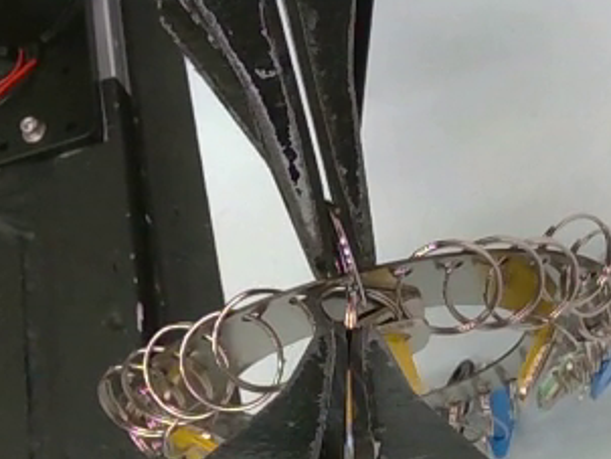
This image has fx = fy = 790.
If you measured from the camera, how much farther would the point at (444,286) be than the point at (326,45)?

3 cm.

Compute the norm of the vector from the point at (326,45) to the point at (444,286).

6 cm.

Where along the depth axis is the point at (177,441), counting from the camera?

19 cm.

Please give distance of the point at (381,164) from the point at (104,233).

15 cm.

